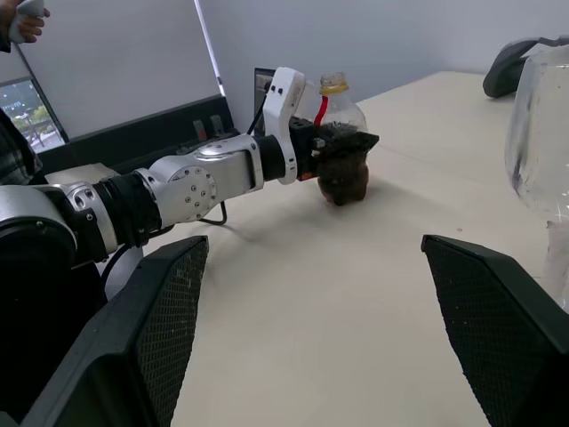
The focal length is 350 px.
Say whether the spot at (299, 197) is located less than 90cm from the camera that shot this.
a: No
b: Yes
b
Please determine how far apart the bottle near (340, 111) and the spot at (436, 255) are.
a: 15.8cm
b: 31.1cm
c: 8.0cm
b
Is the spot at (436, 255) nearer the camera than the bottle near (340, 111), or is it the reverse?
a: the bottle near (340, 111)
b: the spot at (436, 255)
b
Does the gap between the lens and the spot at (462, 357) exceed 20cm?
a: Yes
b: No
b
Taking depth into account, what's the distance between the spot at (462, 357) and the spot at (189, 303)?
a: 12.4cm
b: 6.5cm
c: 23.4cm
d: 3.4cm
b
